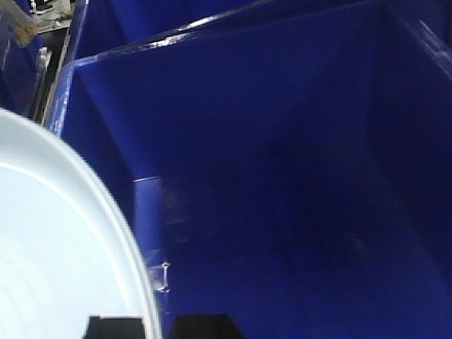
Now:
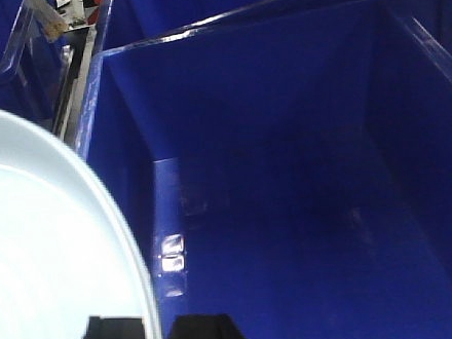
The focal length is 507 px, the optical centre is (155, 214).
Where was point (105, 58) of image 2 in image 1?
[76, 68]
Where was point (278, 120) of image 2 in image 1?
[271, 135]
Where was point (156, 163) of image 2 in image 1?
[136, 182]
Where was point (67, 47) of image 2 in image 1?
[44, 50]
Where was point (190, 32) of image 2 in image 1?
[171, 39]
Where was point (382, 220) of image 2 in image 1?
[389, 251]
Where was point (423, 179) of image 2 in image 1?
[436, 207]
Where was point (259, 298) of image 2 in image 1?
out of view
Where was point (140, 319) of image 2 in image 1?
on the gripper
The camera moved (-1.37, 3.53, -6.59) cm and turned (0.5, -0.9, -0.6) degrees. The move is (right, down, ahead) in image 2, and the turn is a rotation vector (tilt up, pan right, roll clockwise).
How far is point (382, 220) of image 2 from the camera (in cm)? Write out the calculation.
In image 1: (389, 251)
Lens distortion: small
Corrected for the turn = (389, 251) rotated by (-0.5, 0.9, 0.6) degrees = (398, 258)
Disparity in y = 258 − 220 = 38 px
Pixels from centre = 258 − 214 = 44 px
Depth = (focal length × move down − pixels from centre × move ahead) ÷ disparity = (507 × 3.53 − 44 × (-6.59)) ÷ 38 = (1789.71 − (-289.96)) ÷ 38 = 2079.67 ÷ 38 = 54.7 cm
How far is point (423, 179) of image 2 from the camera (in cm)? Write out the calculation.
In image 1: (436, 207)
Lens distortion: small
Corrected for the turn = (436, 207) rotated by (-0.5, 0.9, 0.6) degrees = (447, 214)
Disparity in y = 214 − 179 = 35 px
Pixels from centre = 214 − 214 = 0 px
Depth = (focal length × move down − pixels from centre × move ahead) ÷ disparity = (507 × 3.53 − 0 × (-6.59)) ÷ 35 = (1789.71 − 0) ÷ 35 = 1789.71 ÷ 35 = 51.1 cm
